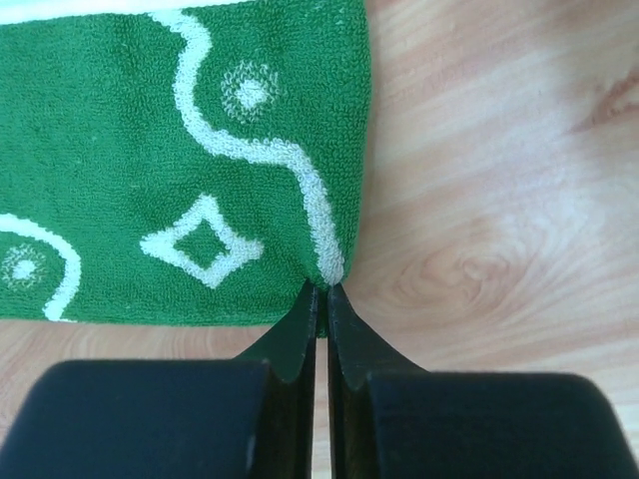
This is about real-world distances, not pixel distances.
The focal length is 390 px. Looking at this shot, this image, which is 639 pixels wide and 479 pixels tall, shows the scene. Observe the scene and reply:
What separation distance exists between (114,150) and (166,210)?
0.029 metres

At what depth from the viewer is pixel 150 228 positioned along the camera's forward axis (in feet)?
0.498

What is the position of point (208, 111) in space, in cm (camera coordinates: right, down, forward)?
(-4.1, -4.6, 13.5)

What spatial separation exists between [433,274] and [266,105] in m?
0.086

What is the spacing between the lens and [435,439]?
0.030m

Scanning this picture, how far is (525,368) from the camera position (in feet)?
0.492

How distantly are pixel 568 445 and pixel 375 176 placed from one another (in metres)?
0.118

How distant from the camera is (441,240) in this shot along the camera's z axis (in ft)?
0.468

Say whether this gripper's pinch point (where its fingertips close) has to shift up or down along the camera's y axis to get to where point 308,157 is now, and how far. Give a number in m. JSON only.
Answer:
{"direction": "up", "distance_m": 0.049}

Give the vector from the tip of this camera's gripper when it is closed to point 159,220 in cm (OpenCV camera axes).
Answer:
(-6.3, -2.9, 0.1)

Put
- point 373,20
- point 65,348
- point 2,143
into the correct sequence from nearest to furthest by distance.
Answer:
point 373,20 → point 2,143 → point 65,348

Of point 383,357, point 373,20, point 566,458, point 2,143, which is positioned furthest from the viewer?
point 2,143

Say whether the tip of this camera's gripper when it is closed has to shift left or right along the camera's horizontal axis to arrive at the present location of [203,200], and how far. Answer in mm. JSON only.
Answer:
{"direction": "left", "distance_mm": 45}

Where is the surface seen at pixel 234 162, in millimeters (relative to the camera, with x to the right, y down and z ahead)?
(-33, -28, 138)

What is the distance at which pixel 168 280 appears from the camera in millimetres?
158

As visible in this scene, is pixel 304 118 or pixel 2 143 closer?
pixel 304 118

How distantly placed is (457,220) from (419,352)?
0.185 feet

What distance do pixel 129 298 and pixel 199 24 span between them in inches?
4.35

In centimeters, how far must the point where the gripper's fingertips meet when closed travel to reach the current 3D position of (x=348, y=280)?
1.3

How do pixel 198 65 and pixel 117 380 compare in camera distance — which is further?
pixel 198 65

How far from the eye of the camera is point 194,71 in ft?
0.433

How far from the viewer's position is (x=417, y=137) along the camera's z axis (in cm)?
13.4

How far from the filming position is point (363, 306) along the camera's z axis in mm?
157

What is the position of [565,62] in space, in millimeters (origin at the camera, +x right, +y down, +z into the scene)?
(74, -56, 119)

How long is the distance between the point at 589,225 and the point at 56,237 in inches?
8.07

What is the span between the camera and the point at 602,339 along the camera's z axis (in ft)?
0.461
